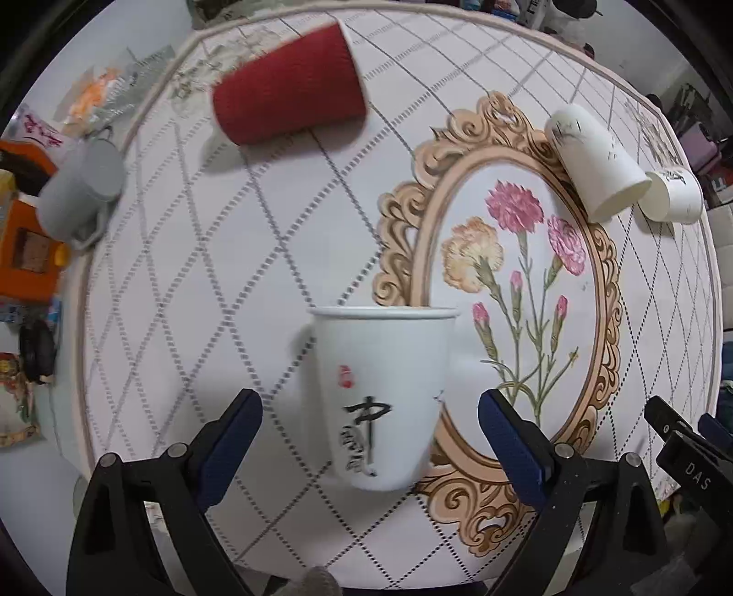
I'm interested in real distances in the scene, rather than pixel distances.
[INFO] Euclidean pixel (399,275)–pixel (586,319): 15.2 centimetres
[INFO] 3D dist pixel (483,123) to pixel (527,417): 23.8 centimetres
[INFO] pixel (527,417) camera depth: 16.5 centimetres
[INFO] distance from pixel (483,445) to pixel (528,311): 9.8 centimetres
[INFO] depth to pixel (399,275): 17.7 centimetres
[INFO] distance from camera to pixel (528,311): 17.2 centimetres
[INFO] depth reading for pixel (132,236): 18.7 centimetres
